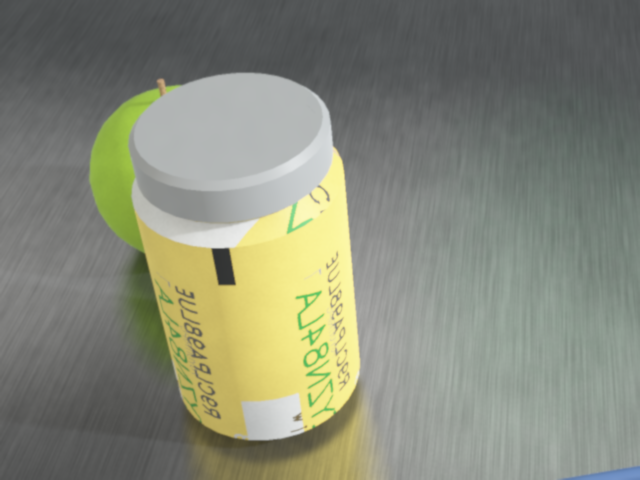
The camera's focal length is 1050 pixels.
Estimate how far the surface at (38, 137) lies from the jar @ (248, 252) in the physical scene.
Answer: about 9.7in
I need the actual distance from the surface at (230, 125) to the surface at (495, 416), not the on-screen one.
Answer: about 5.3in
How much farther from the camera is the surface at (38, 137) than the jar @ (248, 252)?
Answer: about 8.4in
Quick check: how far is the surface at (213, 463) from the surface at (358, 291)?
Answer: about 3.7in
what depth is the surface at (303, 429) at
Answer: about 13.7in
What is the depth value of the surface at (495, 416)?
Answer: about 13.9in
